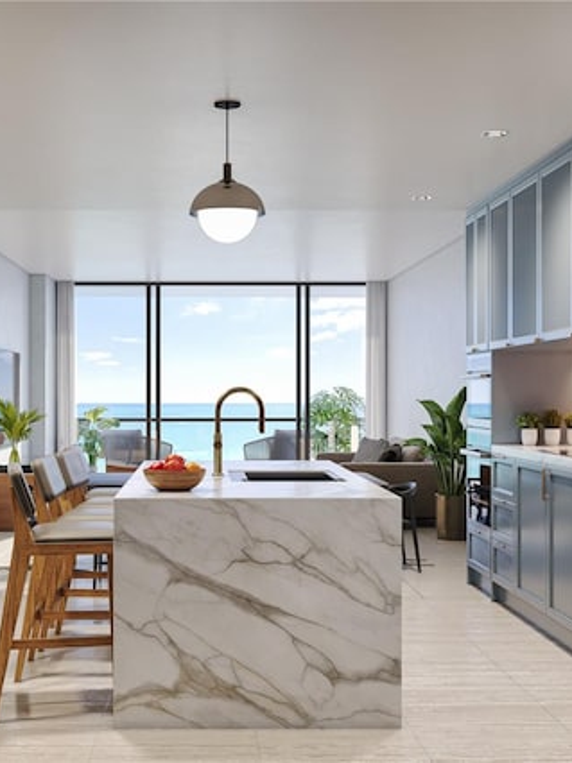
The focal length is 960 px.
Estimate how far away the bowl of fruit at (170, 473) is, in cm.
382.2
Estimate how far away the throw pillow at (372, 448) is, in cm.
1013.3
